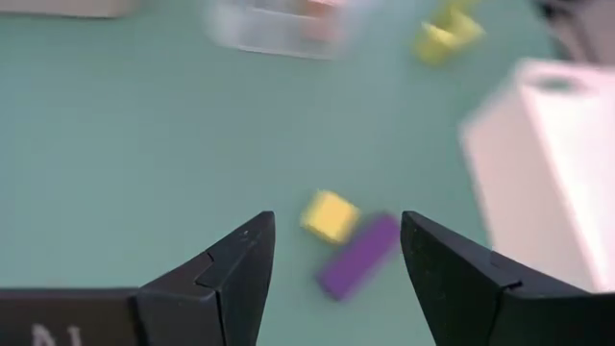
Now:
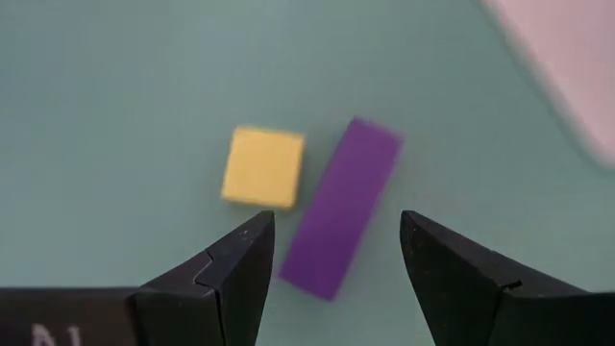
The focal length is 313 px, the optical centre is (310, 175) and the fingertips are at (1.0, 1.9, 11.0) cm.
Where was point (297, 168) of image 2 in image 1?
[346, 221]
